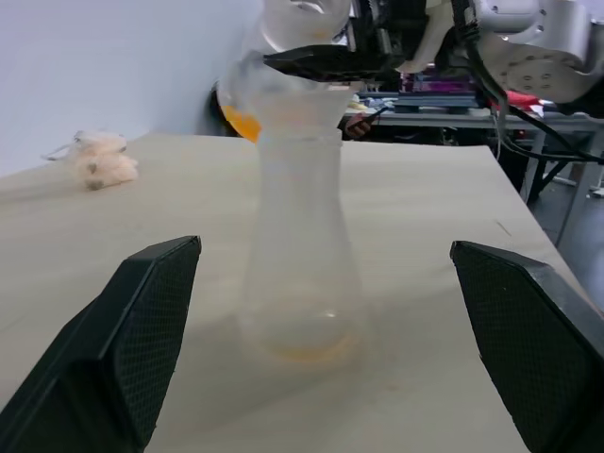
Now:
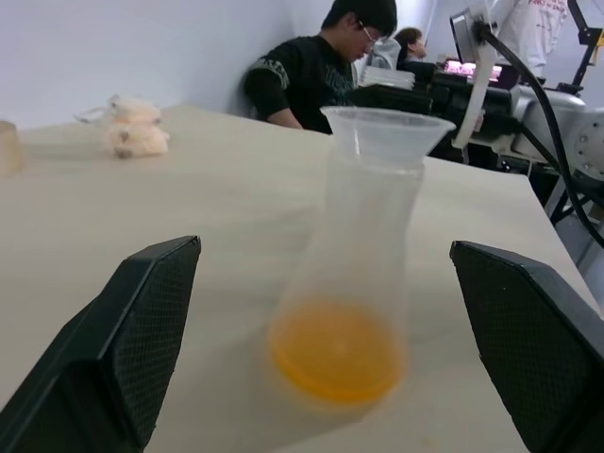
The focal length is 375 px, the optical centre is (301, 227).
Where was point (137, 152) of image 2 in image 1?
[107, 181]
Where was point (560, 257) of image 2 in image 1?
[529, 221]
